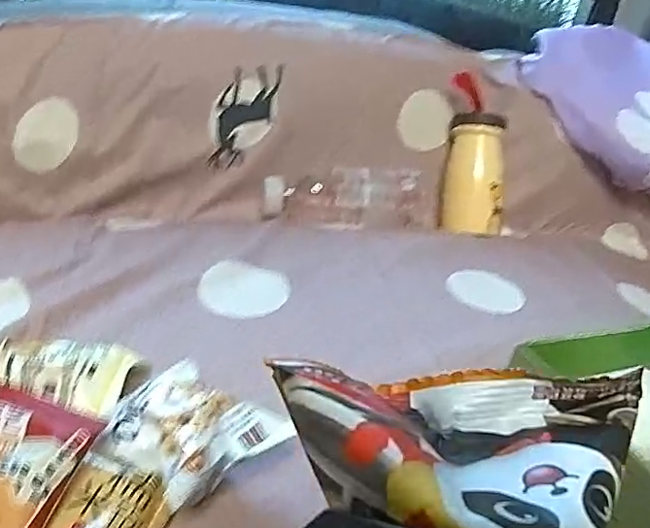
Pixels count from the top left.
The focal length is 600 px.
| yellow bottle pixel | (476,172) |
| camera range to the surface at (36,210) (inches) | 21.4 |
| front-most of the surface at (445,34), the panda-print snack bag at (466,458) | panda-print snack bag at (466,458) |
